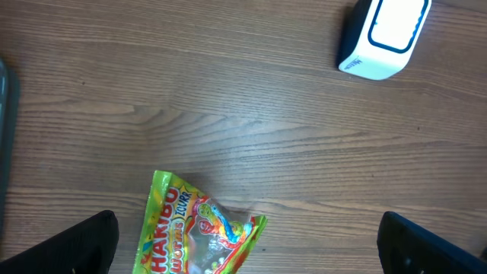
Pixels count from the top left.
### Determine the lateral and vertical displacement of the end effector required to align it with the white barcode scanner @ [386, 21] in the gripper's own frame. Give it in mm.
Right 198 mm, up 68 mm

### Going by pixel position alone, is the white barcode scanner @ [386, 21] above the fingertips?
Yes

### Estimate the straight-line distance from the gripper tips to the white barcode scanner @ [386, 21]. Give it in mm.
Roughly 374 mm

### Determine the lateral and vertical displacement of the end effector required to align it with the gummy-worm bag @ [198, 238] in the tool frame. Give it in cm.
Left 5.9 cm, down 18.5 cm

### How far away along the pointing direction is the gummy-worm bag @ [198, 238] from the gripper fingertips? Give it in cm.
Roughly 15.9 cm

